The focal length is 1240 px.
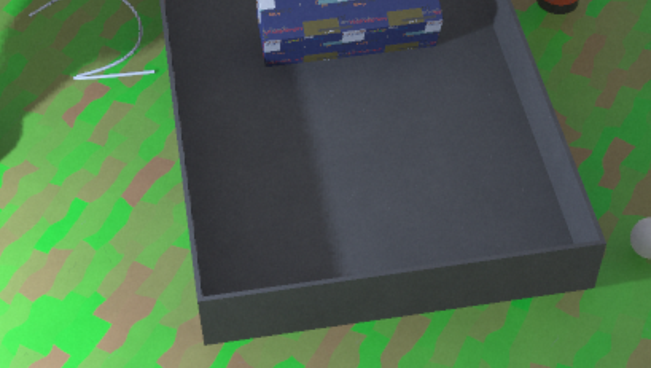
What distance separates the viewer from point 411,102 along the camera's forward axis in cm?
143.2

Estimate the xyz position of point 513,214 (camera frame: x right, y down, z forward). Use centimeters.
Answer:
(20.1, 3.2, 132.3)

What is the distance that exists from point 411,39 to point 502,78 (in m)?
0.12

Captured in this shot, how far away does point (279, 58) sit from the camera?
1455 mm

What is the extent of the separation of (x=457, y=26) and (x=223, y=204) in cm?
38.9

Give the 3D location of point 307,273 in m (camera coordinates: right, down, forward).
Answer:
(-0.018, 0.092, 1.275)

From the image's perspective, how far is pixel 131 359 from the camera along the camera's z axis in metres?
1.21

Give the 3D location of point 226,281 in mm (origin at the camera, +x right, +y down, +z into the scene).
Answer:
(-101, 99, 1270)

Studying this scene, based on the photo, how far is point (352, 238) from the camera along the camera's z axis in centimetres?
130.4

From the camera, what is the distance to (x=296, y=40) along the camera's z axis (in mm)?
1421

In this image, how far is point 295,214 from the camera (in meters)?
1.33

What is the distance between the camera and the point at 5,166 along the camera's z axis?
4.522 ft

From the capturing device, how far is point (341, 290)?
1.19m

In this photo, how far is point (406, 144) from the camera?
139.0cm
